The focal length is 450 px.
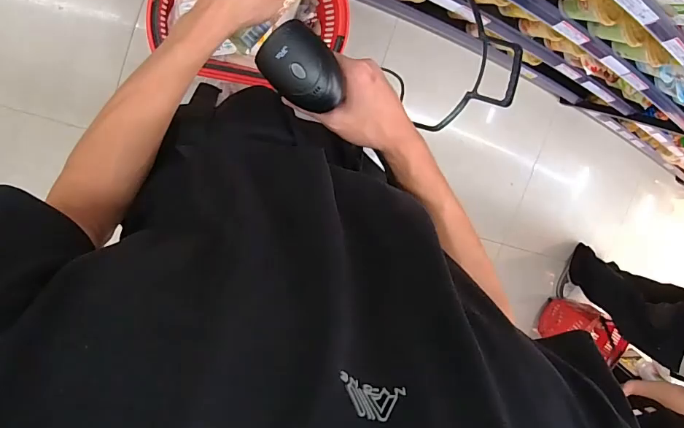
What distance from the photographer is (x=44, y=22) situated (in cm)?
99.2

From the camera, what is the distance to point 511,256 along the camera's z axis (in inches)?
71.75

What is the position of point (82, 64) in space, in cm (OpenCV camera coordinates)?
(-80.3, -45.9, 117.0)

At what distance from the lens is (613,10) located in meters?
0.650

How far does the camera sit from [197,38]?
1.192ft

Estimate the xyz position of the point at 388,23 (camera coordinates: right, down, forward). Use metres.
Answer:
(0.153, -0.594, 1.319)

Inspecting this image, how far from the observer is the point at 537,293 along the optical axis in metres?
1.925

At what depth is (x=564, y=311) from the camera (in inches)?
71.89

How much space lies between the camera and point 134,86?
0.355 m

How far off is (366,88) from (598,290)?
5.775 ft

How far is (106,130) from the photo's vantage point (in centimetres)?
34.8

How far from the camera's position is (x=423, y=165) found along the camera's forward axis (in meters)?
0.432

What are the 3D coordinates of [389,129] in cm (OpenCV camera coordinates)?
(4.6, -8.0, 42.3)
